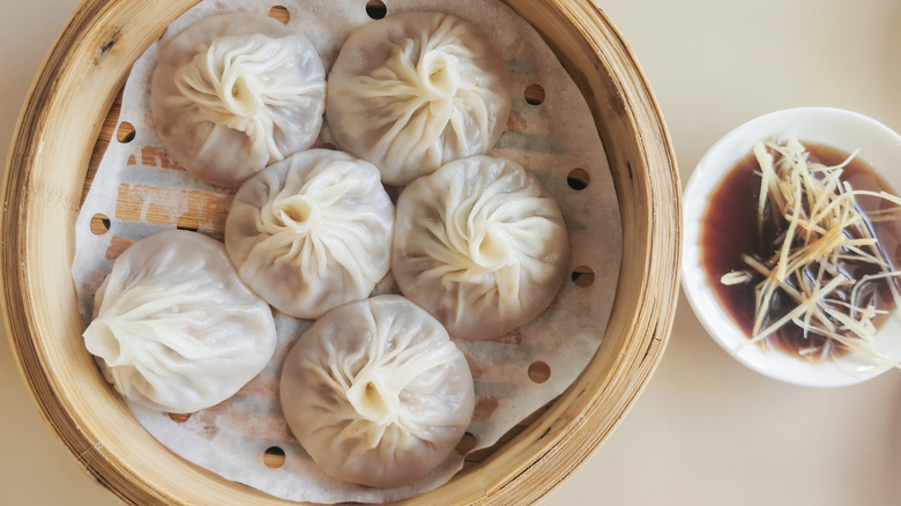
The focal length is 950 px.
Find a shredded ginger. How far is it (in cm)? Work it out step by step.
Pixel: (817, 252)
Edge pixels: (791, 139), (835, 347)
Size in pixels = √((835 - 791)² + (347 - 139)²) = 213 px
Physical size ≈ 6.1 cm
Distance = focal length · physical size / size in pixels = 950 · 6.1 / 213 = 27.2 cm
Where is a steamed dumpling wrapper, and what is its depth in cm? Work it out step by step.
Pixel: (377, 393)
Edge pixels: (293, 347), (458, 439)
Size in pixels = √((458 - 293)² + (439 - 347)²) = 189 px
Physical size ≈ 5.0 cm
Distance = focal length · physical size / size in pixels = 950 · 5.0 / 189 = 25.1 cm
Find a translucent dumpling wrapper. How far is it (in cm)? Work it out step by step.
Pixel: (178, 325)
Edge pixels: (111, 272), (247, 380)
Size in pixels = √((247 - 111)² + (380 - 272)²) = 174 px
Physical size ≈ 4.6 cm
Distance = focal length · physical size / size in pixels = 950 · 4.6 / 174 = 25.1 cm
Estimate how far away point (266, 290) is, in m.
0.262
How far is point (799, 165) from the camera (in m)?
0.272
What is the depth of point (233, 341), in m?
0.254
